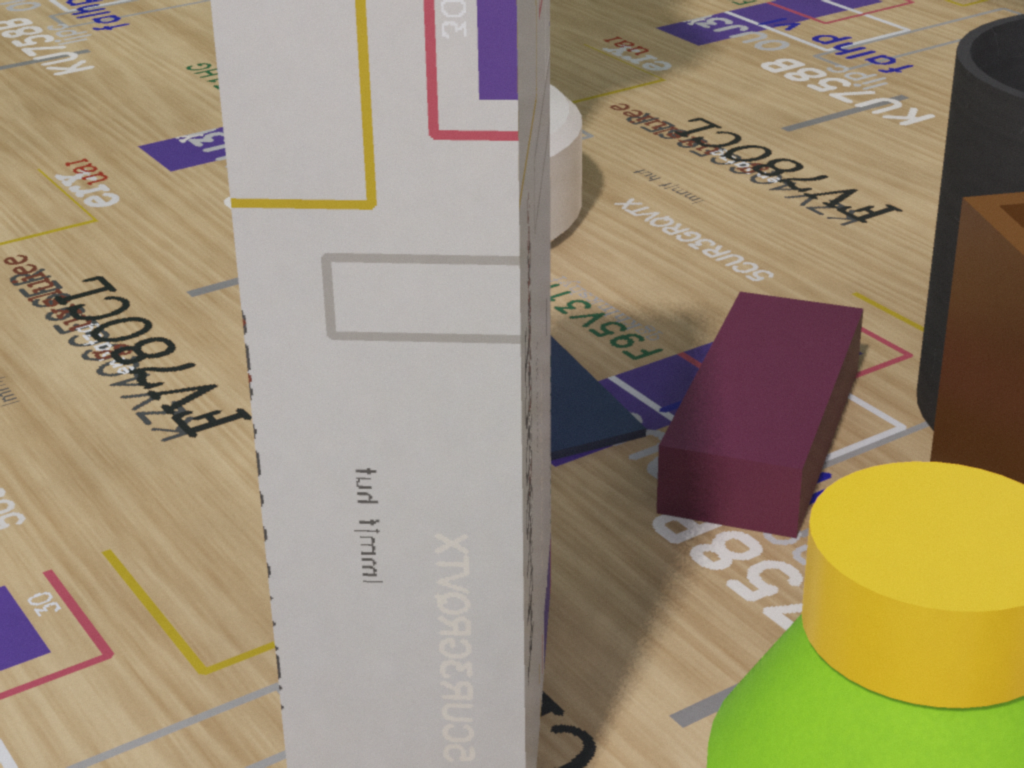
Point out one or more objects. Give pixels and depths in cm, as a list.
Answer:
- block (760, 415): 40.3 cm

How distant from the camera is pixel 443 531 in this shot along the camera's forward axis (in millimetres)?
264

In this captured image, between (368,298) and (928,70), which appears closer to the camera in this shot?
(368,298)

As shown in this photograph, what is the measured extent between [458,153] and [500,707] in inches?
3.76

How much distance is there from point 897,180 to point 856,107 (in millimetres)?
69

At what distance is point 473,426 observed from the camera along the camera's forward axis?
25.4 cm

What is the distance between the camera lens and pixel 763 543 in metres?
0.390

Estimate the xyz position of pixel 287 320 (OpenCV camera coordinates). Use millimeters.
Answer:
(-32, -9, 248)

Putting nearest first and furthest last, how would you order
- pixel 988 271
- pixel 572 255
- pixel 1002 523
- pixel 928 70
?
pixel 1002 523
pixel 988 271
pixel 572 255
pixel 928 70

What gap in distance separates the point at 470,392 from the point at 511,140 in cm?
3.9

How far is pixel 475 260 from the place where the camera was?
0.791 feet

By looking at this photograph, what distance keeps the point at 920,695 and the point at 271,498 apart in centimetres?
11.1

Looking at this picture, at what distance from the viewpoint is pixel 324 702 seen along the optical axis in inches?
11.10

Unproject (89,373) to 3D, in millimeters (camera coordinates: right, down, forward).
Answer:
(-113, -3, 463)

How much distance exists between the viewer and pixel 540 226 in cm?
29.6

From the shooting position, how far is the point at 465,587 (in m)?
0.269

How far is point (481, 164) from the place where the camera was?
234mm

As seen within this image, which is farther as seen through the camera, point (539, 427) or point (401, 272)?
point (539, 427)
